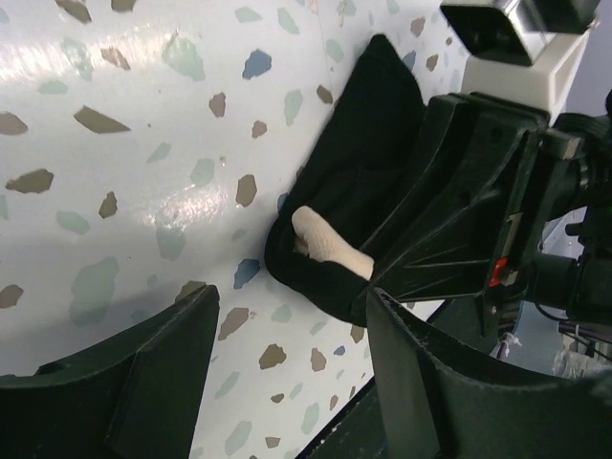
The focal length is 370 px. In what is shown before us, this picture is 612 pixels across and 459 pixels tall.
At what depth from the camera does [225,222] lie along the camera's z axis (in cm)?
18.0

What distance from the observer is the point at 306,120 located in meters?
0.206

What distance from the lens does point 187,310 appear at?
4.37 inches

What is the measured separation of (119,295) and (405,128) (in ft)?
0.644

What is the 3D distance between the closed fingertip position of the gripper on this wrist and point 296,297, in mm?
75

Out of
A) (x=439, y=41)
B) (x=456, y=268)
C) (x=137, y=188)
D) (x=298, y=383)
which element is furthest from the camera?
(x=439, y=41)

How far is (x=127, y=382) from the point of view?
7.3cm

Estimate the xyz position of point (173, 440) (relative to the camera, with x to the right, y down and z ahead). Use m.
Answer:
(-0.037, 0.055, 0.099)

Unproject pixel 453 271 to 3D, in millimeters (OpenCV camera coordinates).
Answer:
(81, 22, 214)

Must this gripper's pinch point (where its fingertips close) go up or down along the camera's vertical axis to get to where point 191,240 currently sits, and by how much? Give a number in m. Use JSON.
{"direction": "up", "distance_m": 0.021}

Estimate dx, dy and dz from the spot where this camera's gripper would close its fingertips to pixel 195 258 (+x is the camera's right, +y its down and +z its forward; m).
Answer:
(-0.046, -0.012, 0.024)

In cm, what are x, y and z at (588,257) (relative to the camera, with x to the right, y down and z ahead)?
(29.1, 2.7, 38.9)

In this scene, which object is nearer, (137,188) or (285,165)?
(137,188)

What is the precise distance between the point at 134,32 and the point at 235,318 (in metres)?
0.135

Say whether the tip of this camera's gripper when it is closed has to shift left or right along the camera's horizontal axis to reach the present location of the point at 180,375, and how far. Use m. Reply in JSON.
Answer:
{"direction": "left", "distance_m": 0.029}

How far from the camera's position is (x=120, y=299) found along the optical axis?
5.97 inches

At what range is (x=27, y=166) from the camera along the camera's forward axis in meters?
0.124

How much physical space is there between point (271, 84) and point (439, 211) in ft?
0.349

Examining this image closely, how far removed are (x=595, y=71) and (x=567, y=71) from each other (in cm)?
51.1

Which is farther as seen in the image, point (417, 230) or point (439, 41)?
point (439, 41)

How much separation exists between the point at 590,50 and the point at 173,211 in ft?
2.170

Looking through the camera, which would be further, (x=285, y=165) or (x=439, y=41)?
(x=439, y=41)

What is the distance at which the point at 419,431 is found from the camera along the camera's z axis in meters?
0.080

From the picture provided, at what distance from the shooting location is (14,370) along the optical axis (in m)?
0.130

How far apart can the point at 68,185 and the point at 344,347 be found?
0.196 meters

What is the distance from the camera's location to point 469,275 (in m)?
0.215

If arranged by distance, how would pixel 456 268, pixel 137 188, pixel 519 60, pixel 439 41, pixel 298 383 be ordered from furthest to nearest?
pixel 439 41 > pixel 298 383 > pixel 456 268 > pixel 519 60 > pixel 137 188
